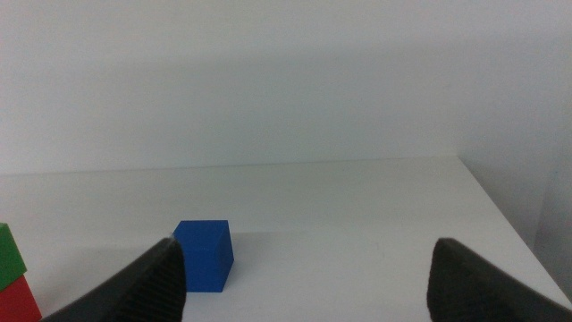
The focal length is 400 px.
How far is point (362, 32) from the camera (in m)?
0.571
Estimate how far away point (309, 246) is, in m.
0.447
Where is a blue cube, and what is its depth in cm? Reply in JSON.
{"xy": [205, 255], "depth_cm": 37.3}
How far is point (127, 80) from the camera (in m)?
0.623
